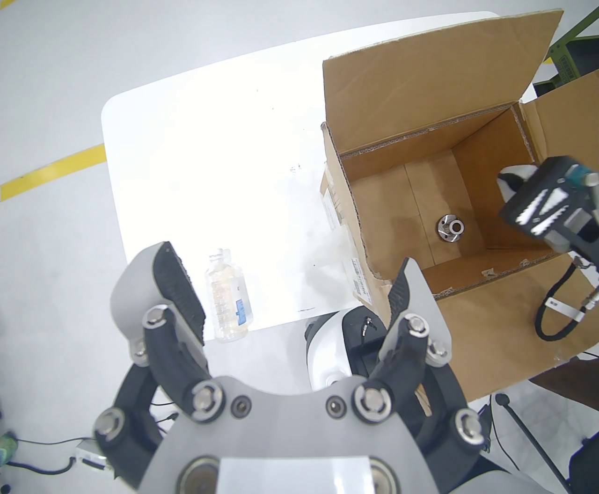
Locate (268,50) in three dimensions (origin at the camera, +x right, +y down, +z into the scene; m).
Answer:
(-0.051, -0.441, 0.475)

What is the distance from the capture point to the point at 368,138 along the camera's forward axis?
30.0 centimetres

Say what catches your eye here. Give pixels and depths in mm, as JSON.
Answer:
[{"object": "box", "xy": [421, 79], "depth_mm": 243}]

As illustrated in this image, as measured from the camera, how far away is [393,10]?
1.09 metres

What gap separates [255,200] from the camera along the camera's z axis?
1.573ft

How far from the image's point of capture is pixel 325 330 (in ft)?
2.60

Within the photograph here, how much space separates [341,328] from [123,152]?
79.1 centimetres

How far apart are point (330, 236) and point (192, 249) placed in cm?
29.9

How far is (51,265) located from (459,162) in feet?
5.85

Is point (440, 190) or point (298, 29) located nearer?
point (440, 190)

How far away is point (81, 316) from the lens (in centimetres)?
110.2

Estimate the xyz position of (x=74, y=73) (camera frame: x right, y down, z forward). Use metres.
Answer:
(-1.230, -0.993, 1.123)

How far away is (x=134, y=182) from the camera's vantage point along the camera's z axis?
1.595 feet

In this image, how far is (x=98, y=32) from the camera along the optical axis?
3.690 feet

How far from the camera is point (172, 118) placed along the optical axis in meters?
0.48

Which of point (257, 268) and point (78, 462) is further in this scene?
point (78, 462)

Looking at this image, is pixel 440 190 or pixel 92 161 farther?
pixel 92 161

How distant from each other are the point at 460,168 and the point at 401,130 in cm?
24.9
